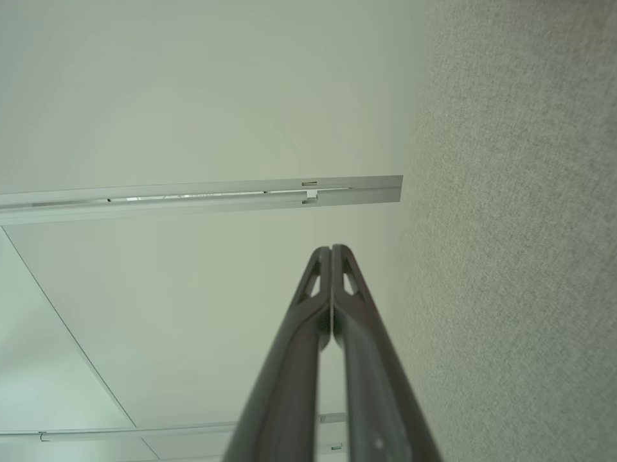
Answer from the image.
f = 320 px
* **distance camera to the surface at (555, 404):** 15.5 cm.
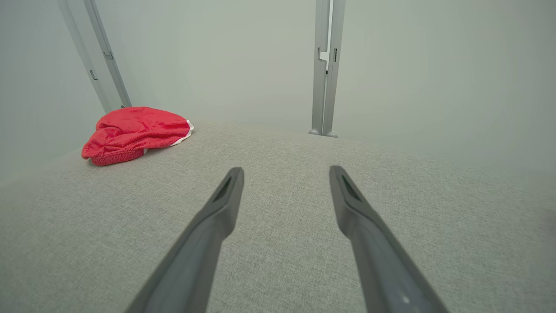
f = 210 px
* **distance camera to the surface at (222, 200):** 8.4 cm.
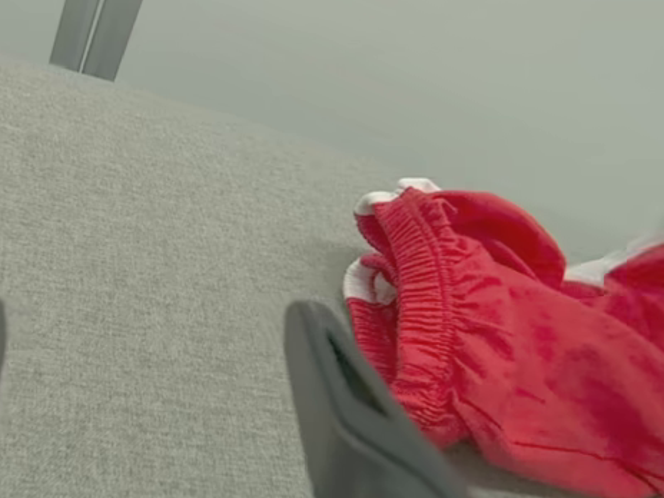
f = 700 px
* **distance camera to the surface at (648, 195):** 103.4 cm.
